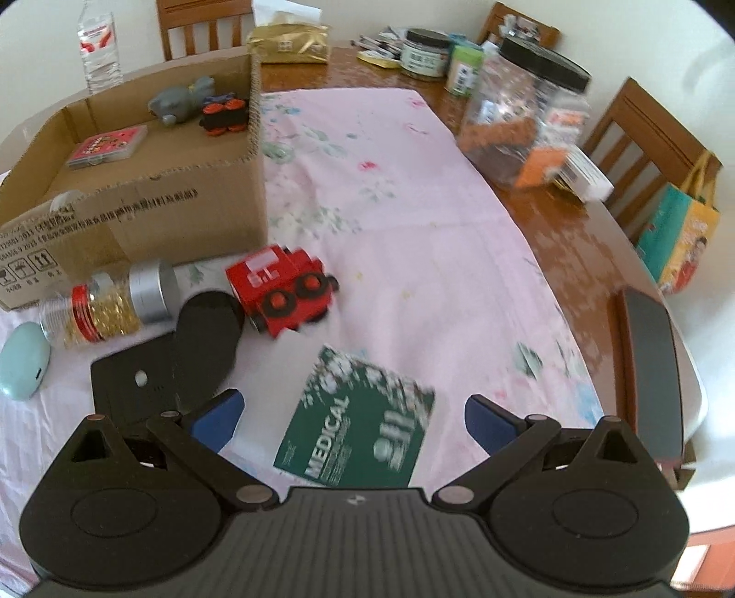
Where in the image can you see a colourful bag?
[680, 239]

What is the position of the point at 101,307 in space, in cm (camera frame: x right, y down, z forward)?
(-14.1, -0.4, 15.2)

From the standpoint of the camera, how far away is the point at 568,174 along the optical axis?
0.950ft

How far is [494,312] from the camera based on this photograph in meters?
0.219

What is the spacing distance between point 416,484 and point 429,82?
1.725 ft

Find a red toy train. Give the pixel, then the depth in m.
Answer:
[283, 288], 0.185 m

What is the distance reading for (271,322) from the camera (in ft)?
0.577

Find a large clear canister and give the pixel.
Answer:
[524, 120]

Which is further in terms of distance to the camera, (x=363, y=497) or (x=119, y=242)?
(x=119, y=242)

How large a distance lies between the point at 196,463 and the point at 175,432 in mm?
18

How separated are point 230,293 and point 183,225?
54 millimetres

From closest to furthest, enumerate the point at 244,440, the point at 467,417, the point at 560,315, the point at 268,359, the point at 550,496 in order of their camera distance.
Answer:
1. the point at 550,496
2. the point at 467,417
3. the point at 244,440
4. the point at 268,359
5. the point at 560,315

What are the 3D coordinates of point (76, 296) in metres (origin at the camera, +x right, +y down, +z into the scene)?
(-0.158, -0.011, 0.146)

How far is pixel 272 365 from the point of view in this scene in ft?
0.610

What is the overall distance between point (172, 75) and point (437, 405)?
1.332 feet

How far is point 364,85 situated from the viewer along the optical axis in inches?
15.46

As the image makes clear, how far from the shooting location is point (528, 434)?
7.7 cm

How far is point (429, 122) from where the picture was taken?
0.346 meters

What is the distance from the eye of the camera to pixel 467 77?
38.0cm

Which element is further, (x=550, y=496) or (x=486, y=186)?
(x=486, y=186)

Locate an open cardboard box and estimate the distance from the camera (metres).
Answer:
(138,216), 0.162 metres

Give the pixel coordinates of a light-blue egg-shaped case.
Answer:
[21, 361]
